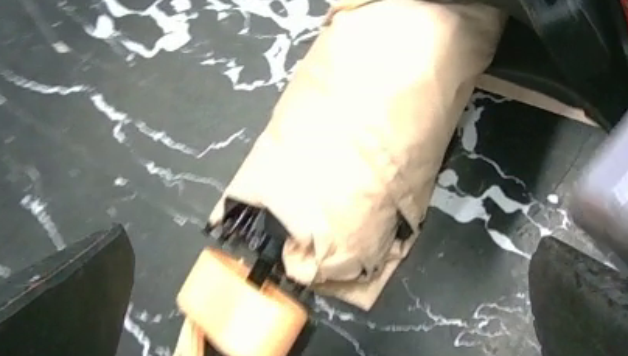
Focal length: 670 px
Query: What's the distance to the spot at <333, 52> from the camera position (inches)? Answer in a sentence.
Result: The depth is 8.9 inches.
Query: What's the depth to the spot at <226, 215> (inches)? Answer in a sentence.
Result: The depth is 9.4 inches.
Query: Which of the spot at <566, 20> or the spot at <456, 136> is the shorter distance from the camera? Tell me briefly.
Result: the spot at <566, 20>
